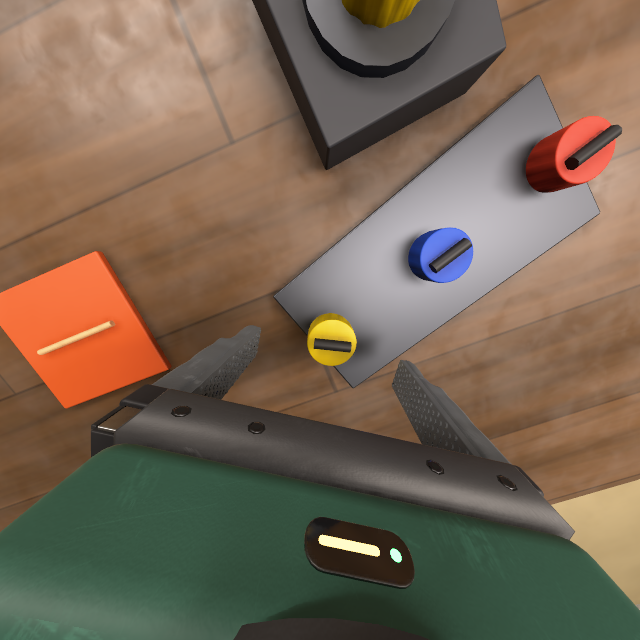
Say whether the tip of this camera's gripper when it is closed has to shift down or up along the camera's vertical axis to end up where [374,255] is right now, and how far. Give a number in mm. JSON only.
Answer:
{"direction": "up", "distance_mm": 89}

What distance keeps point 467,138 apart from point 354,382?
239 millimetres

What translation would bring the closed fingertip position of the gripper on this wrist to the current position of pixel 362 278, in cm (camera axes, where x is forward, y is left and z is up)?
(3.6, -3.4, 6.9)

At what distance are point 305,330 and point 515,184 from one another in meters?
0.226

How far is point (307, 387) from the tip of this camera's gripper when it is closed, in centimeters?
9.3

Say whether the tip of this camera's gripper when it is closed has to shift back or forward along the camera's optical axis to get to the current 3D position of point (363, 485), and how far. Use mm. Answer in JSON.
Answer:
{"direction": "back", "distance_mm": 130}

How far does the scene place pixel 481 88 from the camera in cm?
19.3

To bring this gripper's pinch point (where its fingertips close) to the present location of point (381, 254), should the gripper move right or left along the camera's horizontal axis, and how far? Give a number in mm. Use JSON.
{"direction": "right", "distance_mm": 51}

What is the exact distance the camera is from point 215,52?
0.184 metres

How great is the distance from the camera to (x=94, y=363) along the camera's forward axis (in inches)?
9.52

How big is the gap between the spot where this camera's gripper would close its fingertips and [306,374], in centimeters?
8.3

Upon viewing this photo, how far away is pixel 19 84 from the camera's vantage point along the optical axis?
187mm

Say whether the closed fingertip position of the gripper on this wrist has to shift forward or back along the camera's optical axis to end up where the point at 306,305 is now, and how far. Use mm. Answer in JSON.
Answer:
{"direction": "forward", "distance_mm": 42}

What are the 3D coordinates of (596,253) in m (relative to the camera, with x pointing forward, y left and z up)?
(0.229, -0.273, 0.066)

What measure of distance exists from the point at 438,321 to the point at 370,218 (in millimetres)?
120

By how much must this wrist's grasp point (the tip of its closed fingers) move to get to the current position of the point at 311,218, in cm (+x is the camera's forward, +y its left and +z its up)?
(3.3, 1.4, 12.4)

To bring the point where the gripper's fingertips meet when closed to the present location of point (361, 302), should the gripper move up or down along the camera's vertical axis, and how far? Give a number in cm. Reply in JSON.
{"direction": "up", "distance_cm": 4.6}

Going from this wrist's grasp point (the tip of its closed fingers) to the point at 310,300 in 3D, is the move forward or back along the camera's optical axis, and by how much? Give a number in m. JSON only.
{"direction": "forward", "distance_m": 0.040}

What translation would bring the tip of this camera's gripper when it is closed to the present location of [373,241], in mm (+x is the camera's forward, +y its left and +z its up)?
(28, -43, 101)

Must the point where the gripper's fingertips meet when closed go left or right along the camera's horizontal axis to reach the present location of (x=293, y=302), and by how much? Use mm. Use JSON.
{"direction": "left", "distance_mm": 32}
